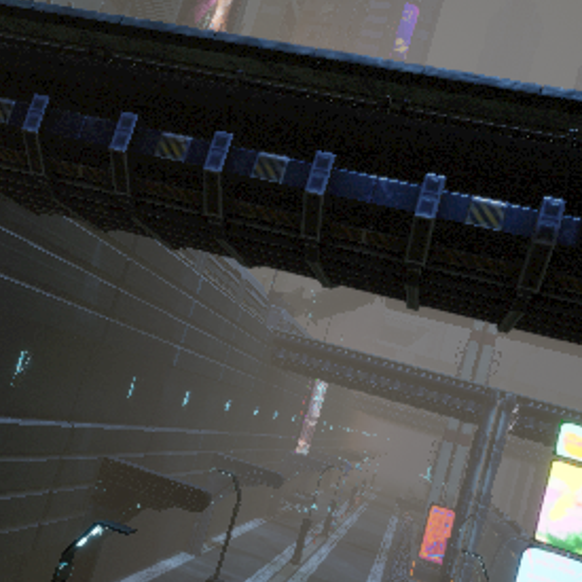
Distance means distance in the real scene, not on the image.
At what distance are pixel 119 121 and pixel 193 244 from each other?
2.37 m

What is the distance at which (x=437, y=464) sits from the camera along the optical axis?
57901 millimetres

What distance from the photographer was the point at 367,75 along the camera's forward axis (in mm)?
8026

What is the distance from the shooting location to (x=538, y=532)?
9505mm

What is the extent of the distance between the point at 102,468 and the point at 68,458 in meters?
2.21

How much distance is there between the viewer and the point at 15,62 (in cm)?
925

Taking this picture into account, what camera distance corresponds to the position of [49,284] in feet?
53.3

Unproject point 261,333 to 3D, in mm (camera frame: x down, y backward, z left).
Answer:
(2323, -35821, 1598)

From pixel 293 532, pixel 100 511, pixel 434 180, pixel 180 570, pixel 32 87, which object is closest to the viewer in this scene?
pixel 434 180

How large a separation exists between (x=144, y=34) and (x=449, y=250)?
466cm

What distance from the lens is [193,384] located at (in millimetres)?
28302

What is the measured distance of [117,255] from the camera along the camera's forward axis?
19079 mm

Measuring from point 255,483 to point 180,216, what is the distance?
994 inches

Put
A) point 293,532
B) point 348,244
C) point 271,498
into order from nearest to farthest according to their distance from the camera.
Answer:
1. point 348,244
2. point 293,532
3. point 271,498

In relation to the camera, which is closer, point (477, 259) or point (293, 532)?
point (477, 259)

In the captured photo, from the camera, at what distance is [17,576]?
60.3 feet

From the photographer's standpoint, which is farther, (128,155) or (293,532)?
(293,532)

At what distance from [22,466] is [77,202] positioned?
9625mm

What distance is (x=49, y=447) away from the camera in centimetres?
1799

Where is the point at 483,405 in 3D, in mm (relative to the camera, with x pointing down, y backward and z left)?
(6587, -38458, -10928)

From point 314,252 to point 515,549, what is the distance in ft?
108

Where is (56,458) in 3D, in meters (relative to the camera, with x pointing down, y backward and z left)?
(4.67, -18.51, 6.53)
